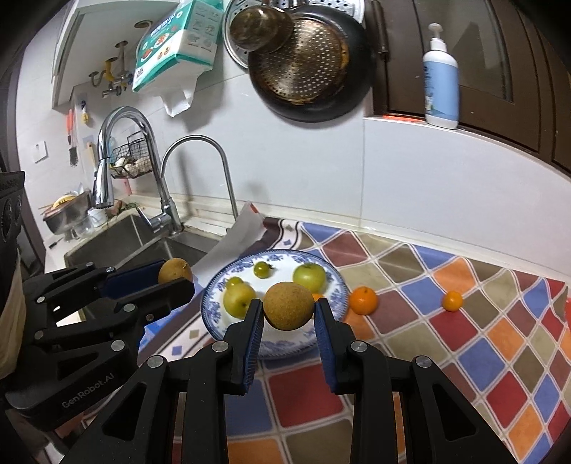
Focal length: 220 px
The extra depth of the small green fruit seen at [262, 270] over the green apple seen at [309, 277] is 57 mm.
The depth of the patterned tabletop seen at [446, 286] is 306 mm.
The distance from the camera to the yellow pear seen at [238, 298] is 279 mm.
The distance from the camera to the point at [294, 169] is 414 mm.
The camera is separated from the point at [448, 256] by 308 mm.
